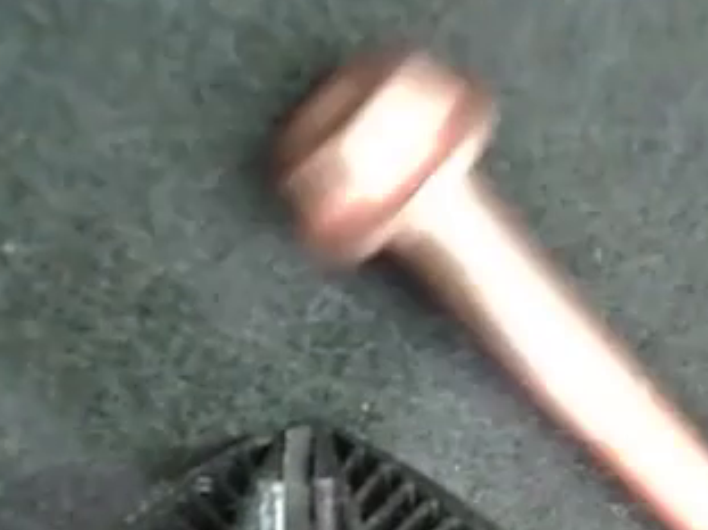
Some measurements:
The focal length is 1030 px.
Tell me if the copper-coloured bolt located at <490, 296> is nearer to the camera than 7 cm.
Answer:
no
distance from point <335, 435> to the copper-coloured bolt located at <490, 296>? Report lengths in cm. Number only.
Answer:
2.7
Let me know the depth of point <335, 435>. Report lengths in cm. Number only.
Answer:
12.8
